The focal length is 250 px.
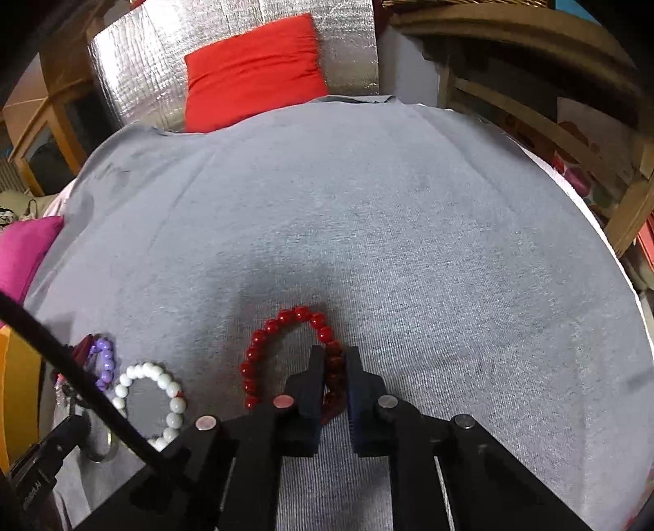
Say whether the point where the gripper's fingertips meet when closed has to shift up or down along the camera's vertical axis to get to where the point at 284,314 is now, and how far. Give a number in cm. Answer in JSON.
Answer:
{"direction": "up", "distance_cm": 2.1}

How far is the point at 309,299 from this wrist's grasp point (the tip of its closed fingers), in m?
0.036

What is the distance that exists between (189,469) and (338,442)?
7.4cm

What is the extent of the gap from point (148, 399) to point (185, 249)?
124 millimetres

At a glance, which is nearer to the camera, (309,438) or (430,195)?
(309,438)

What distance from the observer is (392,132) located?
0.886 ft

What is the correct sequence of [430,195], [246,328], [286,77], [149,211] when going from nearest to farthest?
[246,328]
[430,195]
[149,211]
[286,77]

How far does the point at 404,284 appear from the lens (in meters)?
0.145

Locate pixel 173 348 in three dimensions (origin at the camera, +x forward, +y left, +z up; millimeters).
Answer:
(135, 101, -39)

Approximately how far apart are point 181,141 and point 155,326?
483mm

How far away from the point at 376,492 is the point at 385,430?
0.171 feet

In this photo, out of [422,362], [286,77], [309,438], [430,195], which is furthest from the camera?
[286,77]

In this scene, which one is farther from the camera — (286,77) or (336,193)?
(286,77)

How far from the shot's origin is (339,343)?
5.00 inches

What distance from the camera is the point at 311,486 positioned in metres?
0.089

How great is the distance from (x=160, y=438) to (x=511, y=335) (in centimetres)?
21.1

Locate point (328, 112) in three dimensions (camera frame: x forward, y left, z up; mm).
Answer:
(352, 5, 295)

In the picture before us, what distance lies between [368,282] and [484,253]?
87mm

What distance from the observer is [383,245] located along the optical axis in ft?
0.535

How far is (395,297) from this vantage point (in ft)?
0.461

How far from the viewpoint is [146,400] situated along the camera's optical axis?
115mm

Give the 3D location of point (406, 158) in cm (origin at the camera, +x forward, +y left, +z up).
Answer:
(22.6, -7.7, 13.2)

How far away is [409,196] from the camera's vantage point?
0.622 ft

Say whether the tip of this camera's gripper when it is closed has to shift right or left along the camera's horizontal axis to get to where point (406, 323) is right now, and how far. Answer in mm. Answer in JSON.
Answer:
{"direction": "right", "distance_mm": 40}

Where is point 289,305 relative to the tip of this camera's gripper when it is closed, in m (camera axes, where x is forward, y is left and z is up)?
(0.015, 0.026, 0.025)

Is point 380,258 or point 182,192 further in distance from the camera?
point 182,192

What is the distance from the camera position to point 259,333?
13.1 cm
